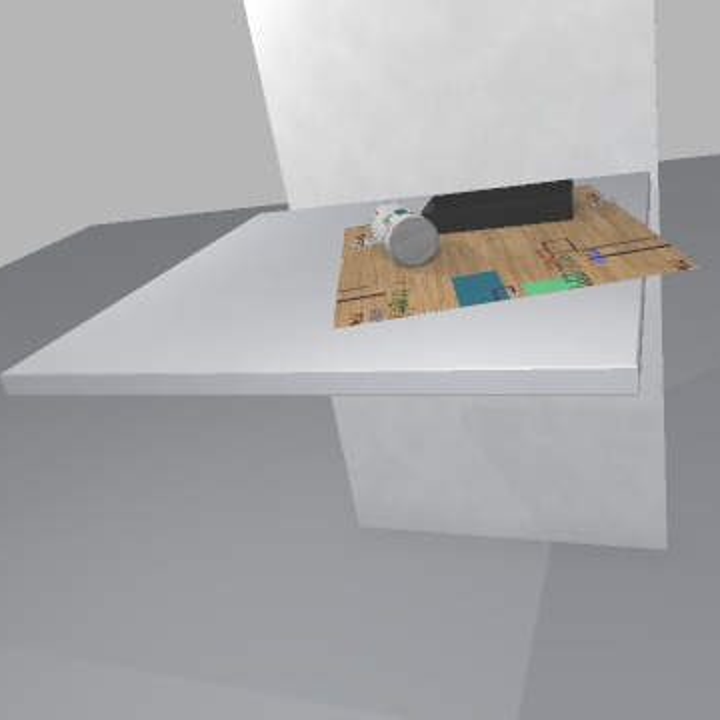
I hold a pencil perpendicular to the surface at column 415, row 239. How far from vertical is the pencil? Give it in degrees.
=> Approximately 90°.
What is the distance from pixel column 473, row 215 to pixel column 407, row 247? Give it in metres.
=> Approximately 0.17 metres.
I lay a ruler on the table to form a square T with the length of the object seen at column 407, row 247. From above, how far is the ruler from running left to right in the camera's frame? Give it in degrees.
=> Approximately 8°.
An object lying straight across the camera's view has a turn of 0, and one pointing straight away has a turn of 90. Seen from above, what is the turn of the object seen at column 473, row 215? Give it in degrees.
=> Approximately 16°.
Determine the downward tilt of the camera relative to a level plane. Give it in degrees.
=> Approximately 23°.
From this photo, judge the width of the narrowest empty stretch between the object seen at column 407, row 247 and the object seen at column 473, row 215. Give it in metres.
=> Approximately 0.03 metres.
